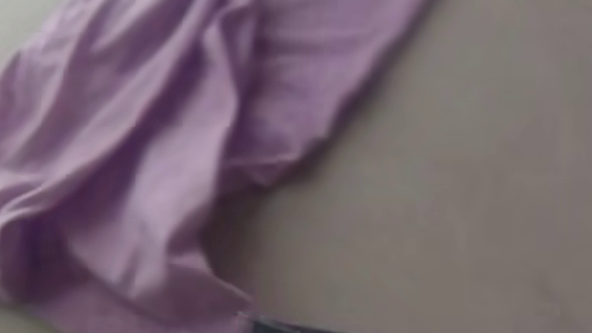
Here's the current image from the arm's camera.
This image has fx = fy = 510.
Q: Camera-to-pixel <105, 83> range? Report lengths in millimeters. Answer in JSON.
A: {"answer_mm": 297}
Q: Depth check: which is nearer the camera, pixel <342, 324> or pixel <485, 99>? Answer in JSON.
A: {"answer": "pixel <342, 324>"}
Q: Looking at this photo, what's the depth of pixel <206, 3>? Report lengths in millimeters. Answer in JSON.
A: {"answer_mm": 310}
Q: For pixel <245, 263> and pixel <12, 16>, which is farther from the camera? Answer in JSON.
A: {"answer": "pixel <12, 16>"}
